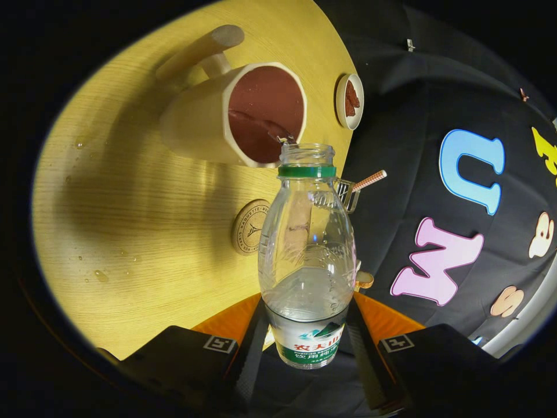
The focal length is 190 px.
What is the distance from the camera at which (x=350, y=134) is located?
23.15 inches

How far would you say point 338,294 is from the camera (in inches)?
3.68

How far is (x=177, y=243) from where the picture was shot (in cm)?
17.3

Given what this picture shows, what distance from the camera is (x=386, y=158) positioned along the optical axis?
557mm

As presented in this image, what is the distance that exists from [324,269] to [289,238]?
0.086 feet

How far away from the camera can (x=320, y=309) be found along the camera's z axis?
0.302 feet

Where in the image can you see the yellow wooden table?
[125, 232]

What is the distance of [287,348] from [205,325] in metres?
0.067

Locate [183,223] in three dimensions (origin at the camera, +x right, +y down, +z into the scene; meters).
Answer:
(-0.099, 0.015, 0.178)

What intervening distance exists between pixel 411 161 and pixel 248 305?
0.662m

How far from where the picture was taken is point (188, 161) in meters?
0.176

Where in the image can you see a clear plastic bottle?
[306, 256]

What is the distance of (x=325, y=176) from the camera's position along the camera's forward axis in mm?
91

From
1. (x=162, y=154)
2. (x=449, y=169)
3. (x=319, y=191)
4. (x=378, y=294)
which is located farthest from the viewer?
(x=378, y=294)

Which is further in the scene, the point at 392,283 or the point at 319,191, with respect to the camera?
the point at 392,283

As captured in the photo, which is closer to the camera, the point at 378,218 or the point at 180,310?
the point at 180,310

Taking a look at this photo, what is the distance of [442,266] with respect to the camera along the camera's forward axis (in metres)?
0.429

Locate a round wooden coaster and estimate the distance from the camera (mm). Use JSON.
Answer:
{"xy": [249, 228], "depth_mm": 247}

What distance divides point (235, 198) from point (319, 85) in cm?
34.9

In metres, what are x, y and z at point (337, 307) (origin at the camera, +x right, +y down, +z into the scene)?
(0.033, 0.067, 0.094)

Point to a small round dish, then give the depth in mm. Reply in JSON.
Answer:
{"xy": [349, 101], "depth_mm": 450}
